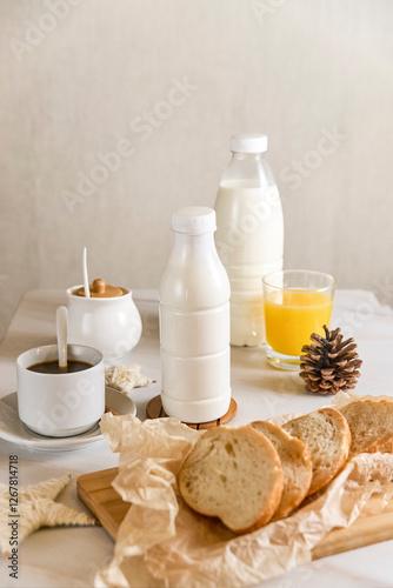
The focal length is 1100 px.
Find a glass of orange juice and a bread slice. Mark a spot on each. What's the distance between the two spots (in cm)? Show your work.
Glass of orange juice: at (294, 313), depth ≈ 108.2 cm
Bread slice: at (233, 478), depth ≈ 81.8 cm
Gap in the image plane ≈ 13.7 cm
Depth gap = 108.2 - 81.8 = 26.4 cm
Total distance = √(gap in the image plane² + depth gap²) = √(13.7² + 26.4²) = 29.7 cm
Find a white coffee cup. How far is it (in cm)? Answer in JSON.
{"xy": [60, 392], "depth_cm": 89.6}
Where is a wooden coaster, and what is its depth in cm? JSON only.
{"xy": [159, 413], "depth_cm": 98.0}
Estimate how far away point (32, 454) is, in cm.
91.9
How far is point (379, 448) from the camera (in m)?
0.872
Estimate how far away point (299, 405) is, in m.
1.012
